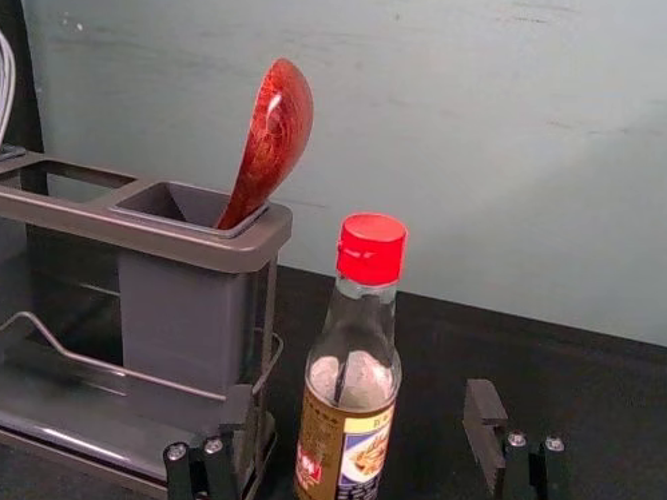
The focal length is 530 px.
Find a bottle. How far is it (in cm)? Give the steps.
Pixel: (353, 379)
Opposite edges: (307, 358), (400, 369)
Size in the image = sqrt((400 - 307)^2 + (369 - 358)^2) = 94 px
Actual size ≈ 4.5 cm
Distance = focal length * actual size / size in the image = 530 * 4.5 / 94 = 25.4 cm
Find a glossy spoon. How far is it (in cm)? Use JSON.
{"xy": [281, 120], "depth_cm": 21.6}
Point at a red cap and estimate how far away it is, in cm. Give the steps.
Pixel: (370, 247)
Opposite edges: (338, 244), (403, 254)
Size in the image = sqrt((403 - 338)^2 + (254 - 244)^2) = 66 px
Actual size ≈ 2.8 cm
Distance = focal length * actual size / size in the image = 530 * 2.8 / 66 = 22.5 cm
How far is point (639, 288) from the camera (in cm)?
77.0
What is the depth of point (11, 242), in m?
0.303
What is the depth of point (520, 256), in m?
0.797
